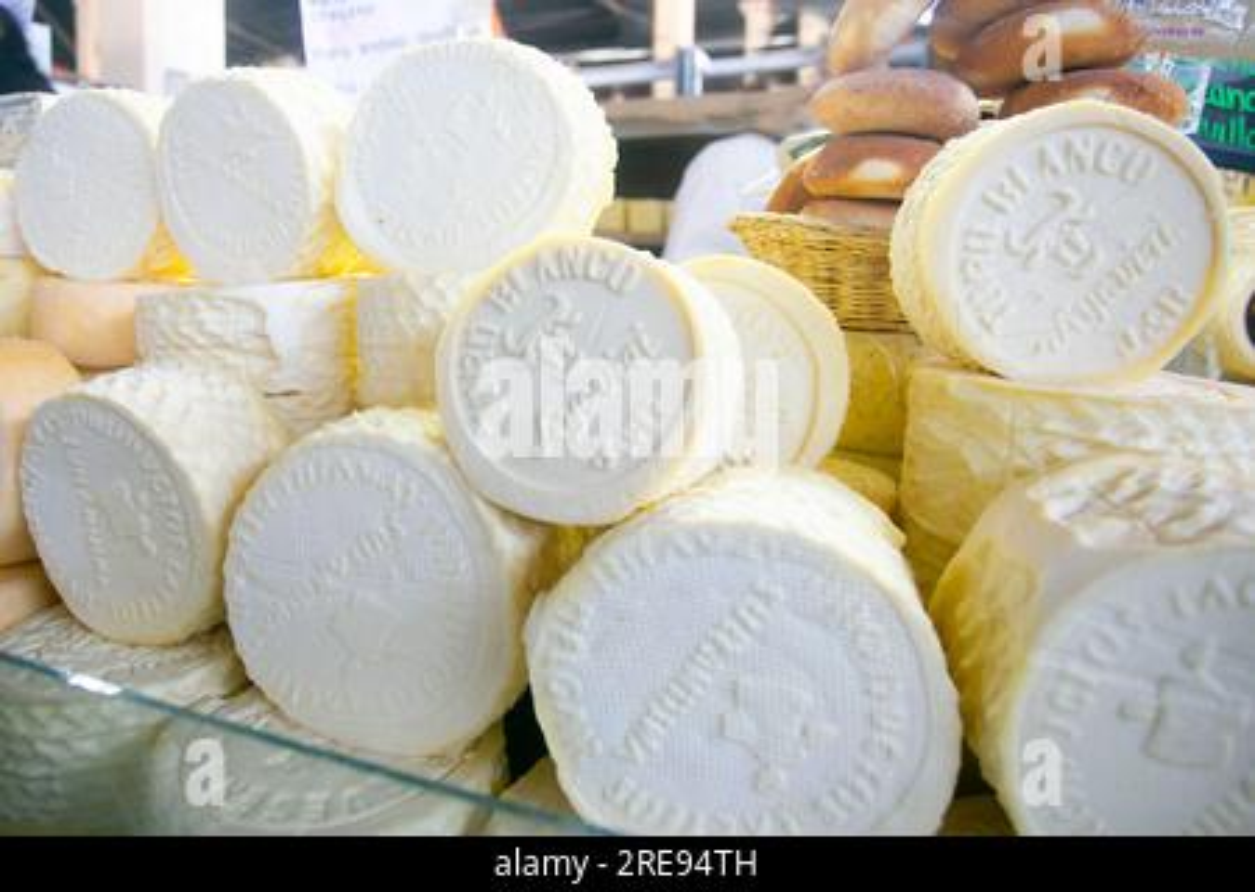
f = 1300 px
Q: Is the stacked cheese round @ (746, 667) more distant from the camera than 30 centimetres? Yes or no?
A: yes
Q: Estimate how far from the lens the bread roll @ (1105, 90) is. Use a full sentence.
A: The estimated depth of the bread roll @ (1105, 90) from the camera is 88.1 centimetres.
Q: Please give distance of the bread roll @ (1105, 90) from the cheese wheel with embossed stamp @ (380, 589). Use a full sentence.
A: Taking depth into account, the bread roll @ (1105, 90) and the cheese wheel with embossed stamp @ (380, 589) are 60.1 centimetres apart.
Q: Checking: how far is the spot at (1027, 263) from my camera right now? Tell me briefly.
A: The depth of the spot at (1027, 263) is 63.5 centimetres.
